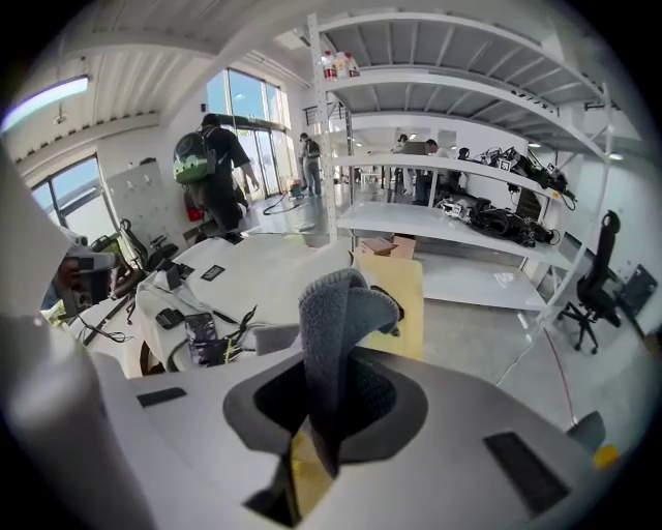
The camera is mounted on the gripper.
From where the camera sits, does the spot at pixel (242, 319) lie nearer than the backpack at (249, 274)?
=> yes
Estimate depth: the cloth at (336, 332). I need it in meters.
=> 0.074
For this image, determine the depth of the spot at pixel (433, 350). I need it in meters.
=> 0.838
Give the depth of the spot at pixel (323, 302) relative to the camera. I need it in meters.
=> 0.074
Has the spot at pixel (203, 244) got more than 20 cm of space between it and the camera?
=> yes
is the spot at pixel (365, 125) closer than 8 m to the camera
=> yes
